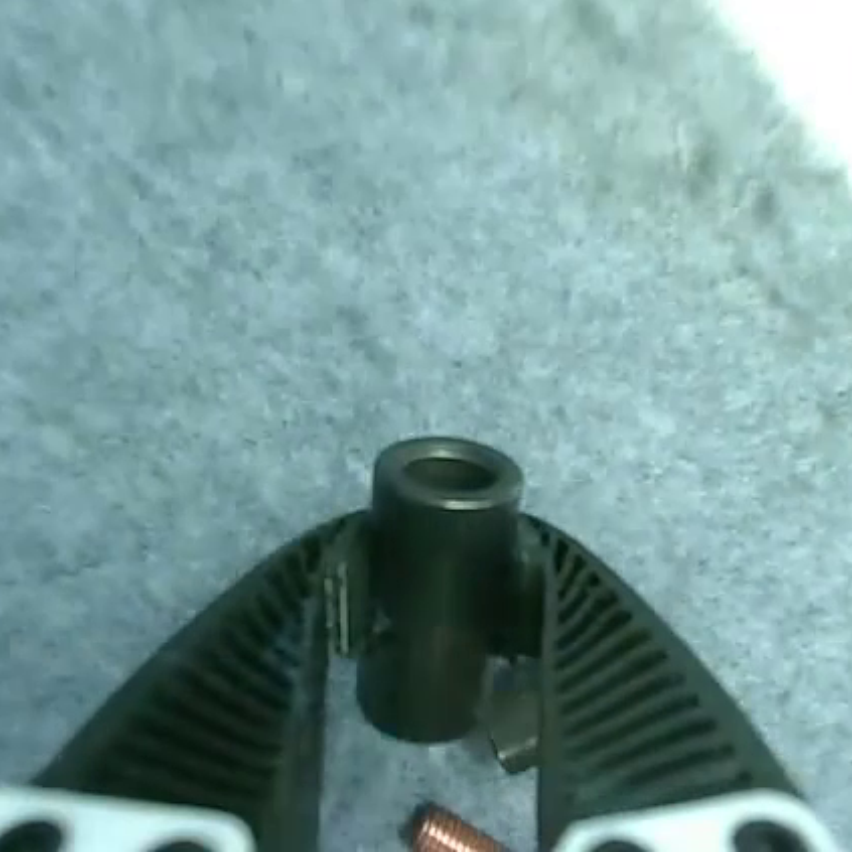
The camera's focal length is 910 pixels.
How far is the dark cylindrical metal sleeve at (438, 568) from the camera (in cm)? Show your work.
Real size ~ 4.1 cm
Opposite edges: (423, 740), (451, 439)
Apparent size = sqrt((451 - 423)**2 + (740 - 439)**2) = 302 px
Distance = focal length * real size / apparent size = 910 * 4.1 / 302 = 12.4 cm
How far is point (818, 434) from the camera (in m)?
0.17
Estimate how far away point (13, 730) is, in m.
0.17
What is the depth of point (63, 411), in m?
0.16
